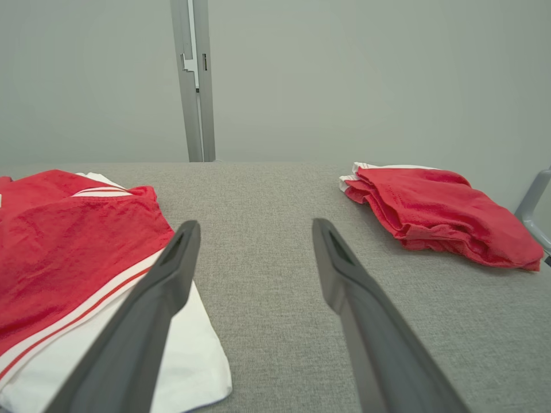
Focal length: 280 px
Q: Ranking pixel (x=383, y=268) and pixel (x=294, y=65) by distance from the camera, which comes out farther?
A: Pixel (x=294, y=65)
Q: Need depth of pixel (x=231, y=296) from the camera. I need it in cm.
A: 23.0 centimetres
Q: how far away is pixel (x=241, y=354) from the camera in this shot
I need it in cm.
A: 19.4 centimetres
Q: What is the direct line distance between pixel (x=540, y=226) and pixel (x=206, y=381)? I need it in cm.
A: 118.5 centimetres
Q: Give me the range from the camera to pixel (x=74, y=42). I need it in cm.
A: 57.1 centimetres
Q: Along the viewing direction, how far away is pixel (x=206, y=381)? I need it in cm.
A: 17.6 centimetres
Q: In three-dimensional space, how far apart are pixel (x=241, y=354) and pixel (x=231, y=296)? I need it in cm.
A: 4.8 centimetres
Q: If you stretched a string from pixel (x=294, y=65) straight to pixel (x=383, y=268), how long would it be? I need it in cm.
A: 54.8 centimetres
